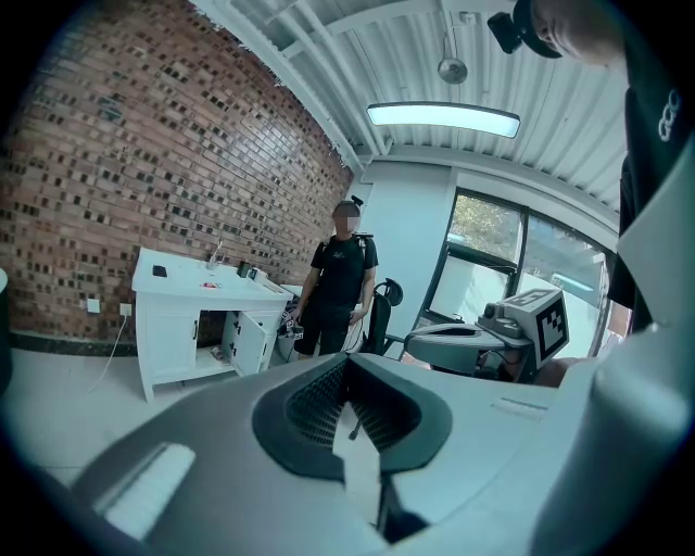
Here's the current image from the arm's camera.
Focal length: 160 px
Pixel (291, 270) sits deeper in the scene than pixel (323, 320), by 69 cm.
